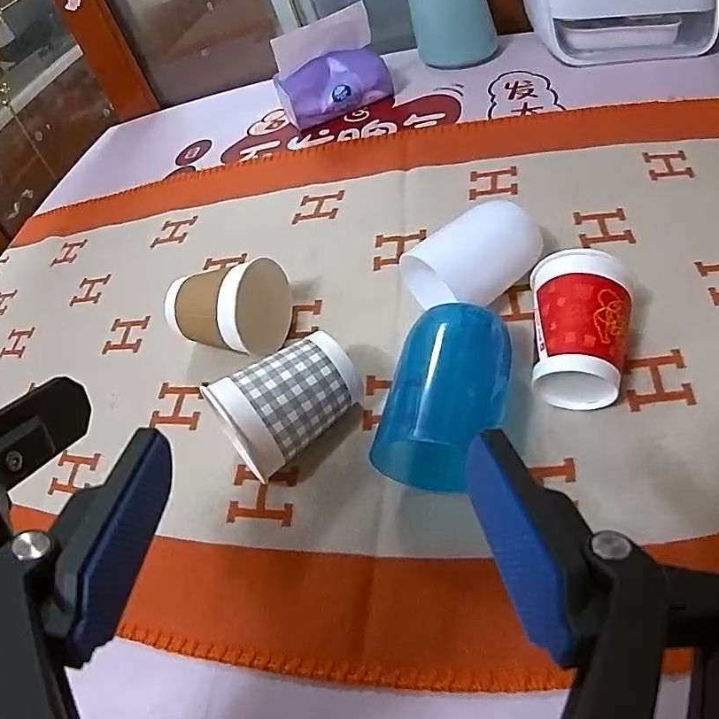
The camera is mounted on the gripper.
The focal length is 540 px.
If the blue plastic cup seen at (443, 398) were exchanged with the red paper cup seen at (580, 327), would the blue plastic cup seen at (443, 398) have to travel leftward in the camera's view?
no

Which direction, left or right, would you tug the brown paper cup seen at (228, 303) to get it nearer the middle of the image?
right

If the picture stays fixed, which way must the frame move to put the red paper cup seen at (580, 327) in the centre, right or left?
right

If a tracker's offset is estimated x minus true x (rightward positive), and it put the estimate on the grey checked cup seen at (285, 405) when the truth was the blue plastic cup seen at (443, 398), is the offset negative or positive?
negative

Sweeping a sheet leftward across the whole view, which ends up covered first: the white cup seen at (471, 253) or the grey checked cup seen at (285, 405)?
the white cup

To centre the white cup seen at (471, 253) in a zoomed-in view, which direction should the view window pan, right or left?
right

